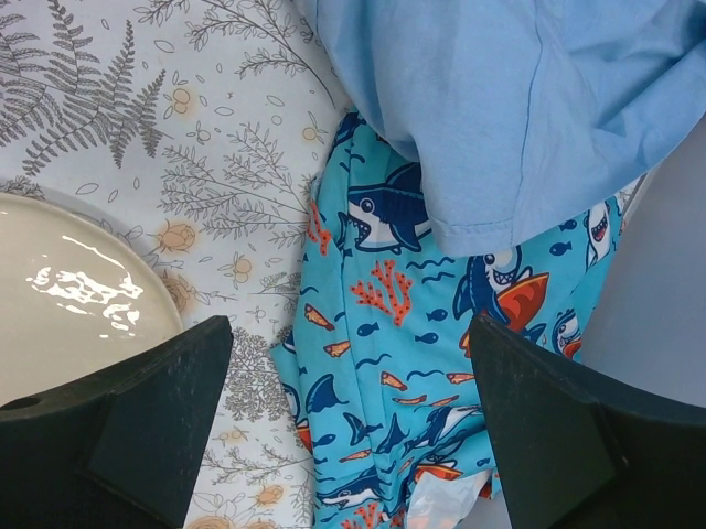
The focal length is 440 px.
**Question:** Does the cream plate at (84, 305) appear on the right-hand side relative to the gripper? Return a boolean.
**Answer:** False

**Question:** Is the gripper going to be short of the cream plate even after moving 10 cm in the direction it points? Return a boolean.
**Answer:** False

